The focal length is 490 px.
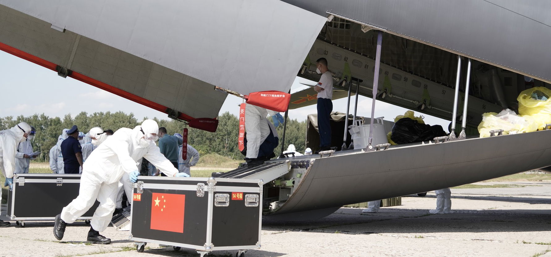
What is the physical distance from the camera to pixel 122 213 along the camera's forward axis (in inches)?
292

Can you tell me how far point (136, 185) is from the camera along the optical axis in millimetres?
5527

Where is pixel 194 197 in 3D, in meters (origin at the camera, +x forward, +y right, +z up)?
(4.94, -0.82, -0.70)

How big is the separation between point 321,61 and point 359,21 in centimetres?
208

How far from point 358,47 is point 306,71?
1.40 meters

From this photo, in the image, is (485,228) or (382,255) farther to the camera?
(485,228)

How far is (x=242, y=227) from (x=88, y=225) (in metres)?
4.58

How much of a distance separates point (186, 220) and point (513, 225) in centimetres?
654

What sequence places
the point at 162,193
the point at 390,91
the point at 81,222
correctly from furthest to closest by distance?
1. the point at 390,91
2. the point at 81,222
3. the point at 162,193

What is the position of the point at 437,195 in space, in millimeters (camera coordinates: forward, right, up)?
(11227, 3738, -1548)

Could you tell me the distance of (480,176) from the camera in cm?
820

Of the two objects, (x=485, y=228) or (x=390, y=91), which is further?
(x=390, y=91)

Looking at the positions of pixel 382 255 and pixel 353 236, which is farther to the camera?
pixel 353 236

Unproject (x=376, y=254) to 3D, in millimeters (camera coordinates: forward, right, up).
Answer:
(5555, 1154, -1444)

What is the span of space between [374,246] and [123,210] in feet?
13.2

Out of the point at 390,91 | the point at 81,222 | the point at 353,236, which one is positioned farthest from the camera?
the point at 390,91

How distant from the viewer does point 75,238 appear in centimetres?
666

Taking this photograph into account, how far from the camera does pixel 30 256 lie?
486 centimetres

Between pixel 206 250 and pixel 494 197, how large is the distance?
15797 mm

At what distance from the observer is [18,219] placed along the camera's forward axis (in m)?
7.74

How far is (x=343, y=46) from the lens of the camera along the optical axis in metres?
10.9

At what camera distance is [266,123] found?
8609 millimetres

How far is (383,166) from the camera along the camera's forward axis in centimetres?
739
